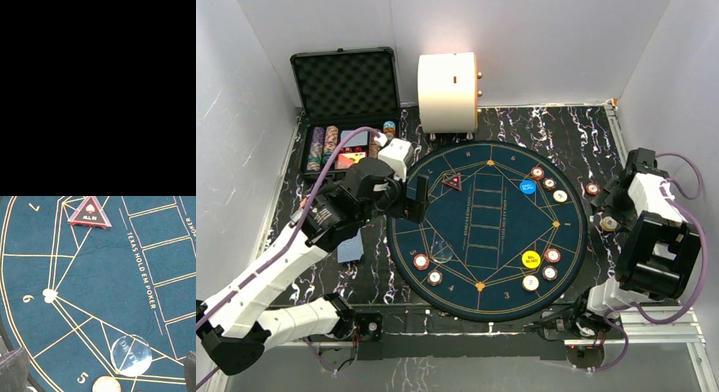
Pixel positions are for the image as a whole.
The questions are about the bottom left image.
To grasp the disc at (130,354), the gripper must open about 6.4 centimeters.
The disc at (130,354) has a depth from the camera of 40.7 centimeters.
